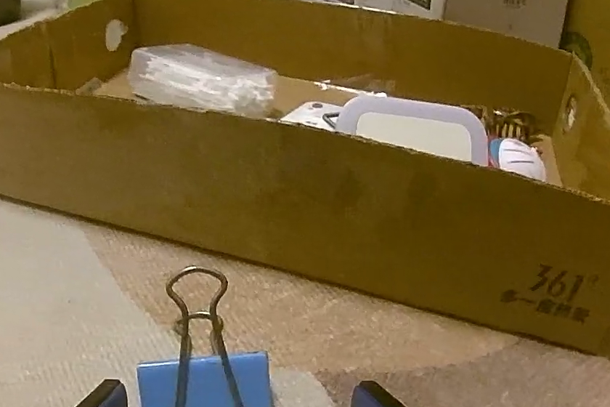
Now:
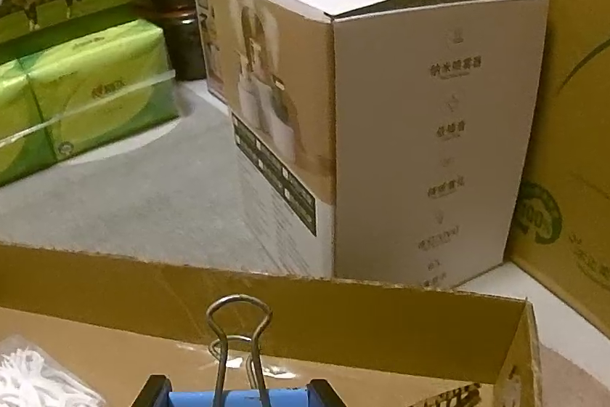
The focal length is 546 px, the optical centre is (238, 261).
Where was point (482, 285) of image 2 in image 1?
hidden
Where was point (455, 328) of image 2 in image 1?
[525, 72]
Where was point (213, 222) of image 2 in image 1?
hidden
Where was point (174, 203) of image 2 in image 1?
hidden
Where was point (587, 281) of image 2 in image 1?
out of view
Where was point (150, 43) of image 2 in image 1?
out of view
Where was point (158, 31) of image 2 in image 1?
out of view
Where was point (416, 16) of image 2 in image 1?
out of view
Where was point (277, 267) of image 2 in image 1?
hidden
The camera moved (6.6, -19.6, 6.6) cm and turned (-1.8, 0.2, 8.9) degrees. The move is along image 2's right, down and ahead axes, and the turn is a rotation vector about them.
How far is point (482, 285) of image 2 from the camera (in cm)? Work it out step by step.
Match in image 1: hidden, so can't triangulate
Depth ≈ 32.3 cm
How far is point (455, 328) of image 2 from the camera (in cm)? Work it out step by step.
Match in image 1: (525, 72)
Lens distortion: too large to triangulate
Depth ≈ 24.3 cm
